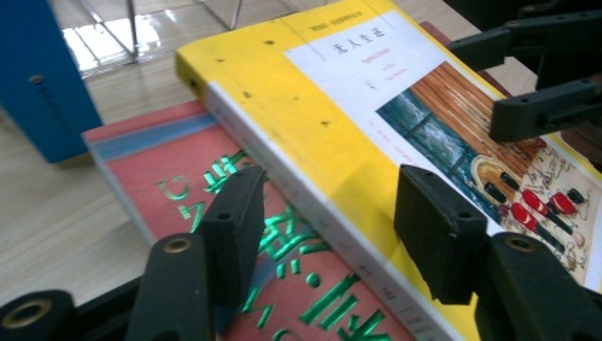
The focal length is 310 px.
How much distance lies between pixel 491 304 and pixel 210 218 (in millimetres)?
62

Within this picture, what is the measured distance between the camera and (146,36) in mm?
216

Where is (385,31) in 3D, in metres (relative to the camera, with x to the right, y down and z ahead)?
(0.048, -0.079, 0.175)

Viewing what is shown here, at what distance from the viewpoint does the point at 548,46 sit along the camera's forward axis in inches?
7.20

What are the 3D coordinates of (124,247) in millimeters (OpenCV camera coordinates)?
(-82, 36, 142)

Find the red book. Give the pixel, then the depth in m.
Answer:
[163,176], 0.105 m

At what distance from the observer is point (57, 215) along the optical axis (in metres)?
0.140

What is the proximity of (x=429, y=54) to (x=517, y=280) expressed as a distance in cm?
15.5

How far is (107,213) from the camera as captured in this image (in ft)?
0.483

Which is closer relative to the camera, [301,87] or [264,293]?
[264,293]

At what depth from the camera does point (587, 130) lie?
18.3 cm

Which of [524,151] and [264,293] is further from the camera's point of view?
[524,151]

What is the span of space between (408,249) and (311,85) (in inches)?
3.18

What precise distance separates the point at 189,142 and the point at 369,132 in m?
0.073

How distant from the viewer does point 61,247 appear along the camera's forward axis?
13.4cm

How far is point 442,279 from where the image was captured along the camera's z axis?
69 mm

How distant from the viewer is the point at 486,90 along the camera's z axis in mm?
177

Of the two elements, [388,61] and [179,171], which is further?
[388,61]
